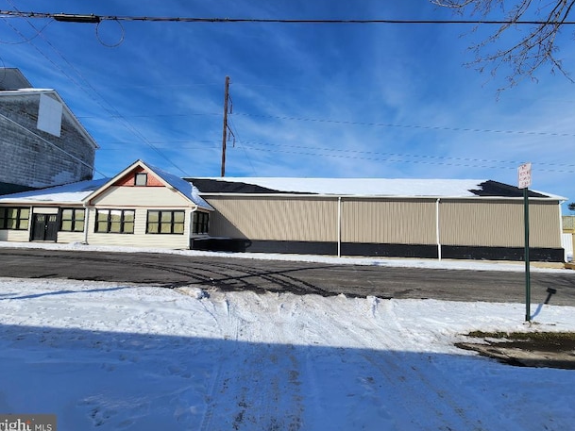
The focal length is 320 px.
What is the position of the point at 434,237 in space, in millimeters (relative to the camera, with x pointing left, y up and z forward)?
(-10041, -1486, 21771)

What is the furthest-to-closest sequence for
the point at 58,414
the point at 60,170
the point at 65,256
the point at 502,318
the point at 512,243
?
the point at 60,170
the point at 512,243
the point at 65,256
the point at 502,318
the point at 58,414

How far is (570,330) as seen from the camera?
631cm

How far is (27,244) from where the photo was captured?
837 inches

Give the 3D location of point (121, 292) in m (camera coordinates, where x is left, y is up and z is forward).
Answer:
(4.12, -1.92, 7.85)

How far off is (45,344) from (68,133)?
3367 cm

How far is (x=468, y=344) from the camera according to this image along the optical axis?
5388mm

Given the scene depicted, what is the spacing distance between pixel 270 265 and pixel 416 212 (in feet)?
39.8

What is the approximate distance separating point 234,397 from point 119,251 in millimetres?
18318

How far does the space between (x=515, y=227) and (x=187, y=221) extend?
22098 millimetres

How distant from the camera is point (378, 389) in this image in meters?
3.64

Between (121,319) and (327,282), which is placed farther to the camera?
(327,282)

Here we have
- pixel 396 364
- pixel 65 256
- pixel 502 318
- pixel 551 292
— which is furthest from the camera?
pixel 65 256

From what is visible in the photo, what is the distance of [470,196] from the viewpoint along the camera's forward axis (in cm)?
2175

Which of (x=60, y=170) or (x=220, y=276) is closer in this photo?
(x=220, y=276)

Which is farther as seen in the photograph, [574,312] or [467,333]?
[574,312]

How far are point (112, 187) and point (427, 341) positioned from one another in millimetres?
23489

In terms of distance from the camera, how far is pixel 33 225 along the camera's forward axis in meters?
23.7

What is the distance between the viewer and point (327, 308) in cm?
729

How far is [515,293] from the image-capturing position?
1009 centimetres

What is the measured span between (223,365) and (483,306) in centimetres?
712

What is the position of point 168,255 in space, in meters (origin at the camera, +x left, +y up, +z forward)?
(6.88, -2.29, 18.28)

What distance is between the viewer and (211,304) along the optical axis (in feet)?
23.6
